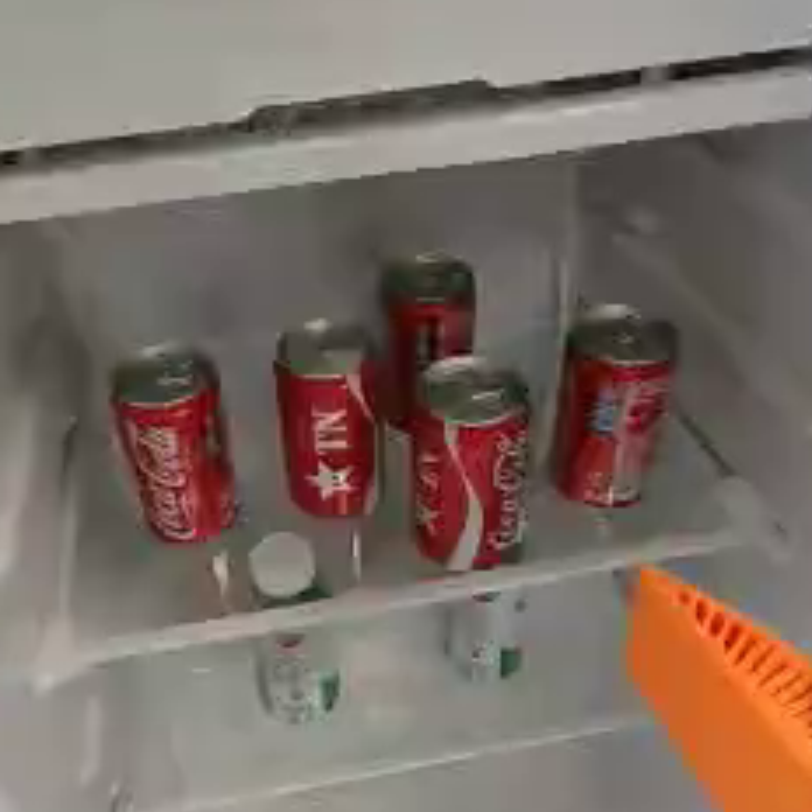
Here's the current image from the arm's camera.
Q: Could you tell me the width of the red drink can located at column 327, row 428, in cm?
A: The red drink can located at column 327, row 428: about 5 cm.
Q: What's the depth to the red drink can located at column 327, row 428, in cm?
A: Somewhere near 44 cm.
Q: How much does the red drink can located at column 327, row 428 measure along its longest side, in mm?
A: Probably 111 mm.
